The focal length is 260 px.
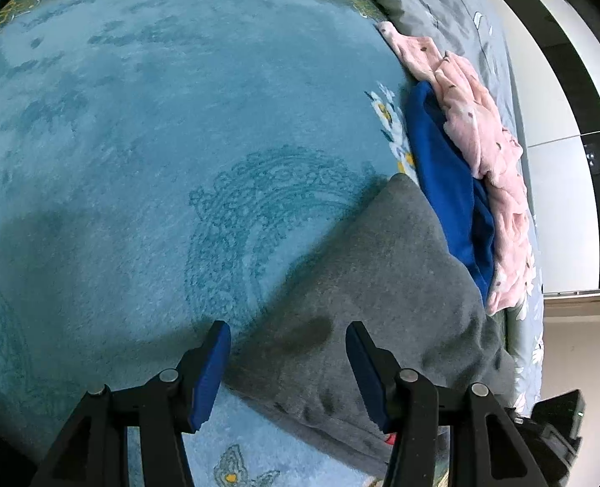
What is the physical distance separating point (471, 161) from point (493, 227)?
0.097 m

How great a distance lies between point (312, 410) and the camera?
119 mm

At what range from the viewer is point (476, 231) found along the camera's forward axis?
0.961 ft

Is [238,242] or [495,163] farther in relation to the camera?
[495,163]

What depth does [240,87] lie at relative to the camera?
15.9 centimetres

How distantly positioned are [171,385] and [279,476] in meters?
0.132

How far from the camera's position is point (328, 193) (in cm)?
18.3

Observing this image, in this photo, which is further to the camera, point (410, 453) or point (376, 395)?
point (376, 395)

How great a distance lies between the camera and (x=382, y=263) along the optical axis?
160 millimetres

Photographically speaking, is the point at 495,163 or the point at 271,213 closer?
the point at 271,213

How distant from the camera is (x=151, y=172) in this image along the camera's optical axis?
0.116 meters

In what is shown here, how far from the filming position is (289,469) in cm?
12.6

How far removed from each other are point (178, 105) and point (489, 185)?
37.0 centimetres

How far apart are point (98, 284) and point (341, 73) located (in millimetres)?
286

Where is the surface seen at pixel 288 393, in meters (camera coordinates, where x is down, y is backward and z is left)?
(0.078, -0.117, 0.005)

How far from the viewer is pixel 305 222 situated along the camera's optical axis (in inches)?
6.51

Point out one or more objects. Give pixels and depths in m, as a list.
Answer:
- teal blanket (141, 141): 0.115 m
- blue garment (446, 182): 0.276 m

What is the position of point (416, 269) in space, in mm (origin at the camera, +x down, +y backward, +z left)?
(17, -163, -80)
